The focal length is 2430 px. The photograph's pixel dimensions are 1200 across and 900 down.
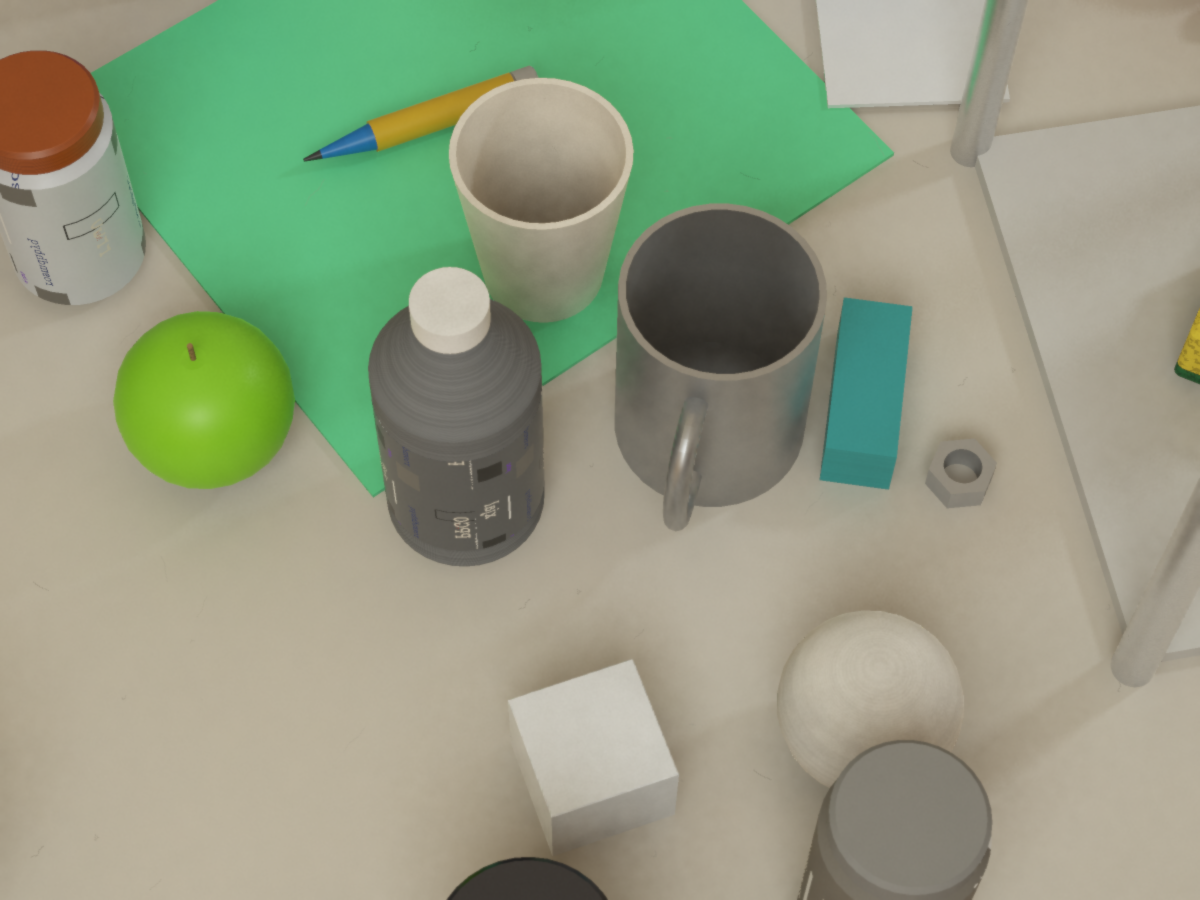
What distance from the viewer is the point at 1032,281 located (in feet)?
3.575

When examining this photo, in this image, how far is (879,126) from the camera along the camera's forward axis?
3.742 feet

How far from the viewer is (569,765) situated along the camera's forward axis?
939 mm

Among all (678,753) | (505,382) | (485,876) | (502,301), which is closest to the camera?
(485,876)

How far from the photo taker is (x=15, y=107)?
999mm

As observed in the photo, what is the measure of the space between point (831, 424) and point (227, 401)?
0.253 meters

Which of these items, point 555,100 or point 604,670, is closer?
point 604,670

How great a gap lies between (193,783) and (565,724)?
15.7cm

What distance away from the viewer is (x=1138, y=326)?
3.540 ft

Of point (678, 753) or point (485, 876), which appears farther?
point (678, 753)

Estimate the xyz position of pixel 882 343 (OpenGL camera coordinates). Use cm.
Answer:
(12.2, 4.6, -105.0)

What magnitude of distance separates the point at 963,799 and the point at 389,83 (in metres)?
0.482

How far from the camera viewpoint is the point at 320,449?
105.6 centimetres

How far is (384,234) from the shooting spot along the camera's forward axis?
1.106 metres

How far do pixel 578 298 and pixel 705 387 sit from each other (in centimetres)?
13.4

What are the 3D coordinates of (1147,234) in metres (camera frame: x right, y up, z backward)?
(0.248, 0.098, -1.102)

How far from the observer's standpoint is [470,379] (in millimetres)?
919
